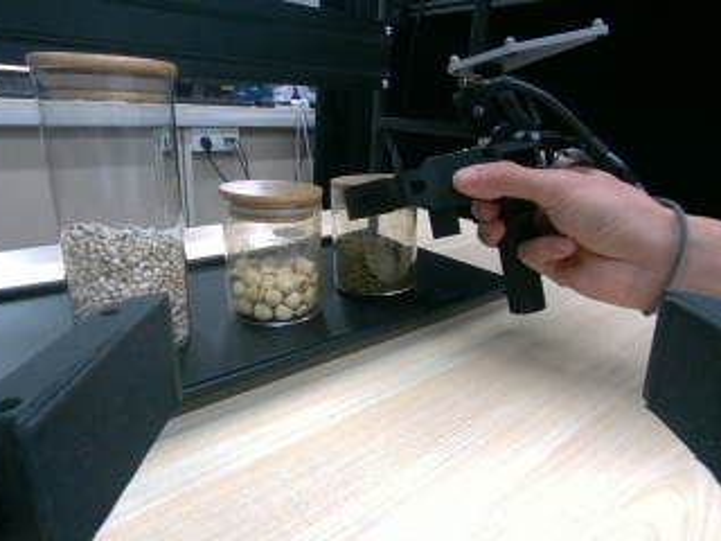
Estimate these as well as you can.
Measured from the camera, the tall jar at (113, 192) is 25.1 centimetres away.
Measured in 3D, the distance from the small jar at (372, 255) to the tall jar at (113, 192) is 19.1 centimetres.
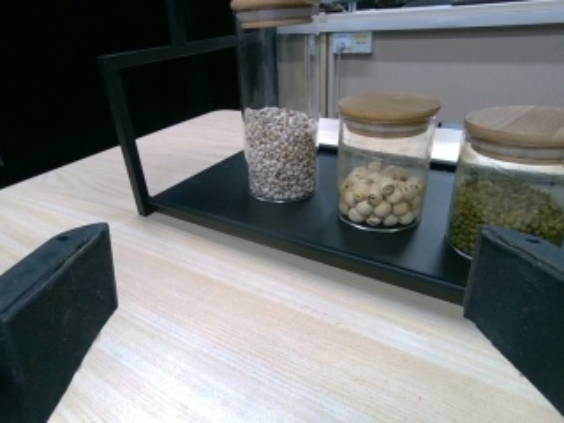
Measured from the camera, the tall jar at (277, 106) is 29.4 centimetres away.
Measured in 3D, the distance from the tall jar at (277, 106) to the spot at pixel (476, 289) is 22.8 centimetres.
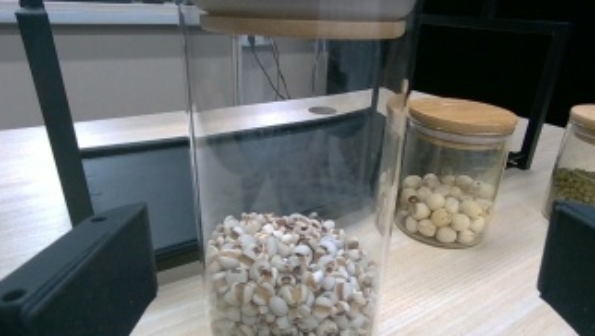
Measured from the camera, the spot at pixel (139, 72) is 173.6 centimetres away.
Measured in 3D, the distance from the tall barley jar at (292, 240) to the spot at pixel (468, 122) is 21.1 centimetres.
